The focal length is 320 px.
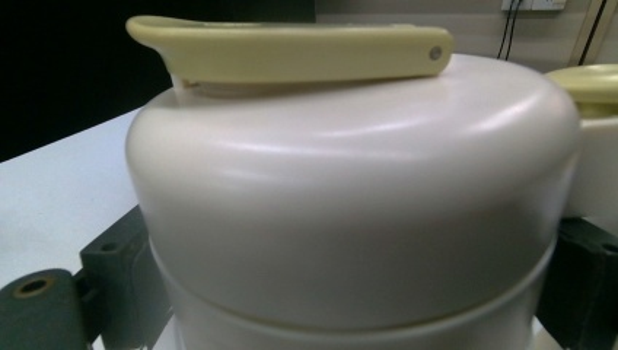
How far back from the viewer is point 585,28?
0.99 metres

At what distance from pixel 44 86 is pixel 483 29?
4.168 feet

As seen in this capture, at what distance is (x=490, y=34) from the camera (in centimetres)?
110.3

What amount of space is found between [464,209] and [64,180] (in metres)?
0.33

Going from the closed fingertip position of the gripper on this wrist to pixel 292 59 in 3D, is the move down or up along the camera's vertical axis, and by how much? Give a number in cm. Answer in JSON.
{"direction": "up", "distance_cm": 2.6}

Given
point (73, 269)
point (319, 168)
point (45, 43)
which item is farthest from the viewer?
point (45, 43)

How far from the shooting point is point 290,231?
43 millimetres

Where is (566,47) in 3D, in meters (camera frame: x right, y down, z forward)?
(0.849, -0.419, 1.035)

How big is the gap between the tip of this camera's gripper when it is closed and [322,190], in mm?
71

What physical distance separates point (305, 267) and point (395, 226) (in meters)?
0.01

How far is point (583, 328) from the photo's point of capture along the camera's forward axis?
0.07 metres

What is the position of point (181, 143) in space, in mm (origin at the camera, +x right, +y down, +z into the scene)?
(-20, -5, 50)

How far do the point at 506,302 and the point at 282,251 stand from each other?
40 millimetres

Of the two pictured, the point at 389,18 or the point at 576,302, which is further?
the point at 389,18

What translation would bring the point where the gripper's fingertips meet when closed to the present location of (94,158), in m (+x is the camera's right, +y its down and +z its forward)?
(-0.216, -0.022, 0.192)

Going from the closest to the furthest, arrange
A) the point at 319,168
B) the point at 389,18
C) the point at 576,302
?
the point at 319,168, the point at 576,302, the point at 389,18

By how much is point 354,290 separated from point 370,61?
0.130ft

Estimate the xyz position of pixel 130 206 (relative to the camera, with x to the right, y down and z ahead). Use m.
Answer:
(-0.132, 0.023, 0.233)

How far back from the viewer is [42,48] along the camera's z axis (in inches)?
22.27

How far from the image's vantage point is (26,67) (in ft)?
1.83

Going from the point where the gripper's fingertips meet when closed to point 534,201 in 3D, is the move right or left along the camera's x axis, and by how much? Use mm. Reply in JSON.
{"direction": "right", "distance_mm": 26}

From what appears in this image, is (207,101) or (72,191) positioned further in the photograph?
(72,191)

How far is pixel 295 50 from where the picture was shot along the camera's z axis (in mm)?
54

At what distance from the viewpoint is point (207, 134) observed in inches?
1.95

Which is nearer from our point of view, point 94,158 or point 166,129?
point 166,129

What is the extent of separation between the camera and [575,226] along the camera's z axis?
0.210 feet

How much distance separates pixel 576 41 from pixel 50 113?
145.3cm
